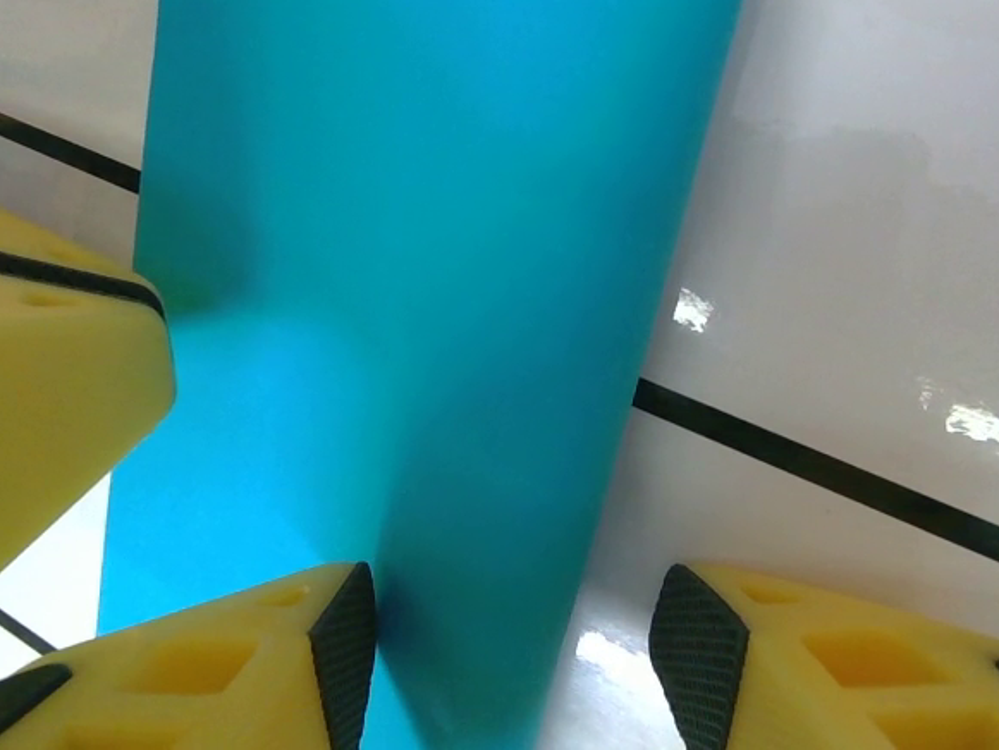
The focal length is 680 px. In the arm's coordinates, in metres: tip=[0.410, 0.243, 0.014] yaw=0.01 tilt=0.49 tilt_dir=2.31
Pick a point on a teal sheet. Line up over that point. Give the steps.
Teal sheet: pixel (422, 140)
Going straight down, the gripper lands at: (532, 587)
Offset right in the image ≈ -0.014 m
Offset up in the image ≈ 0.062 m
Image right, in the arm's axes = (cos(yaw), sin(yaw)) = (cos(0.01), sin(0.01)) = (1.000, 0.010)
Image up, in the arm's axes = (-sin(yaw), cos(yaw)) = (-0.010, 1.000)
Move = offset right * image right + offset up * image up = -0.014 * (1.000, 0.010) + 0.062 * (-0.010, 1.000) = (-0.015, 0.062) m
Target = tip + move = (0.410, 0.243) + (-0.015, 0.062) = (0.395, 0.305) m
Length of the move = sqrt((-0.015)^2 + 0.062^2) = 0.064 m
Lined up before the move (within 0.02 m)? 0.064 >= 0.02, so no
